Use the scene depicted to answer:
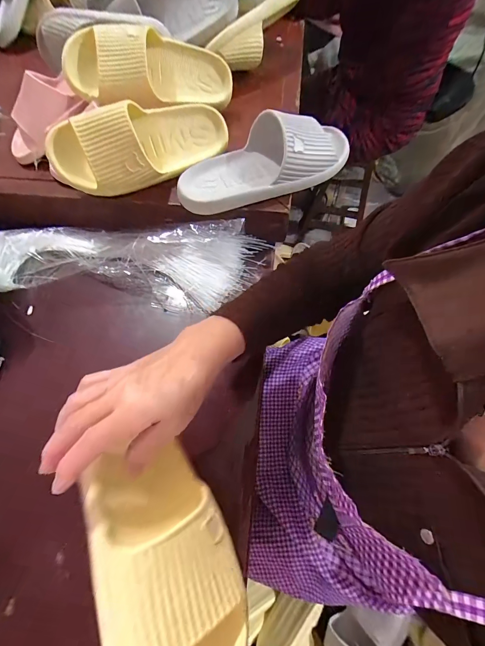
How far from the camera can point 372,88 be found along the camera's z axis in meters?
0.785

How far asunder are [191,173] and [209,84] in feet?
0.670

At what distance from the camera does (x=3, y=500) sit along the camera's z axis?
16.06 inches

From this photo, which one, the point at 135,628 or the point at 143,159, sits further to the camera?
the point at 143,159

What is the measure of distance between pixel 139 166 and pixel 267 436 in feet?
1.554

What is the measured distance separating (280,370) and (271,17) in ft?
2.035

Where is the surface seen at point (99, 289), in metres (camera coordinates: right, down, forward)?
(-0.221, -0.052, 0.473)

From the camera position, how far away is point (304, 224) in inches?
58.51

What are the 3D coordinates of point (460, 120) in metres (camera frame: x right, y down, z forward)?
(0.860, -0.802, 1.210)

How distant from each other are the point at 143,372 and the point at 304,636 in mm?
820

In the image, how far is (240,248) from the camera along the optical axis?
0.458 m

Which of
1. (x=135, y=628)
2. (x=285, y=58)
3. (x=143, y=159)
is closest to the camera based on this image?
(x=135, y=628)

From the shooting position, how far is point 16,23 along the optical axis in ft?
2.229

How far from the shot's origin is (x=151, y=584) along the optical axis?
0.202 meters

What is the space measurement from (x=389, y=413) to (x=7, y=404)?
1.546 ft

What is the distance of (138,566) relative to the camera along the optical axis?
20.4 cm

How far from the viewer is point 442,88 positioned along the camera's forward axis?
893 millimetres

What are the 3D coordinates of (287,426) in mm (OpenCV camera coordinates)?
(82, 188, 556)

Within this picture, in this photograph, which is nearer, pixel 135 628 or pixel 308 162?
pixel 135 628

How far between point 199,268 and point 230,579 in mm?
367

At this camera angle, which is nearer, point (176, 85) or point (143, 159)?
point (143, 159)

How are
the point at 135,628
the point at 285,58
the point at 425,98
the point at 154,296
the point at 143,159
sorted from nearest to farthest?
the point at 135,628
the point at 143,159
the point at 154,296
the point at 285,58
the point at 425,98

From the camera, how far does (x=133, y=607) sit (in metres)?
0.200
